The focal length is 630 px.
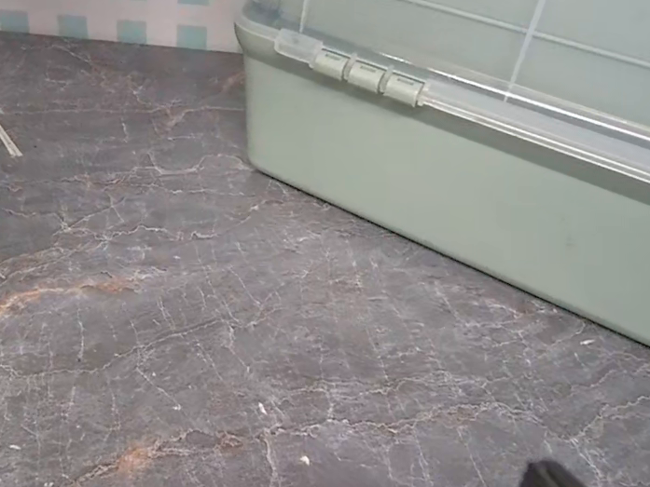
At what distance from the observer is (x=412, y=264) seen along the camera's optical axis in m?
0.40

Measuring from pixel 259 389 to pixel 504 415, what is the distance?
0.391 feet

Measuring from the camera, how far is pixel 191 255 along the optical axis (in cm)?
37.5

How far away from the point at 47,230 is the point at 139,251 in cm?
6.2

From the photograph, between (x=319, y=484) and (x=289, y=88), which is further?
(x=289, y=88)

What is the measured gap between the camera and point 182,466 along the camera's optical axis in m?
0.28

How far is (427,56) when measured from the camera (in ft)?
1.11

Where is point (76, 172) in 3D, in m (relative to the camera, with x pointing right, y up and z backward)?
(-0.174, 0.046, -0.410)

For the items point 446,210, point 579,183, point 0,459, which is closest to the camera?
point 0,459

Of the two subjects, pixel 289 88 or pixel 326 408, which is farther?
pixel 289 88

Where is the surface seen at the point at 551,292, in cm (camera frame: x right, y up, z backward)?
(12.0, -2.3, -38.7)

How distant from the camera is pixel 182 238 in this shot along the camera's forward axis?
15.11 inches

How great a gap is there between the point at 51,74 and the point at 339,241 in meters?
0.29

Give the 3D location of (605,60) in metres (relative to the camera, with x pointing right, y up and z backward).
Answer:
(0.122, 0.079, -0.310)

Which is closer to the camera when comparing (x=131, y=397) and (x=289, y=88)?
(x=131, y=397)

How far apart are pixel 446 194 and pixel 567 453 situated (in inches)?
5.12

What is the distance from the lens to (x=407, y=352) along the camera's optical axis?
0.36 metres

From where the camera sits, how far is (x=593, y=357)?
14.86 inches

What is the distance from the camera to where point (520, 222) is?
14.33 inches

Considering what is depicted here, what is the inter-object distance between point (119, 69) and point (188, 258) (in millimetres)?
227

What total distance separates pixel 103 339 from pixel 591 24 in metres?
0.27

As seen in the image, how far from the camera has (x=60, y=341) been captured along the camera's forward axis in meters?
0.32

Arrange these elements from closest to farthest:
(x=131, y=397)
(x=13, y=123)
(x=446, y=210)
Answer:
(x=131, y=397)
(x=446, y=210)
(x=13, y=123)
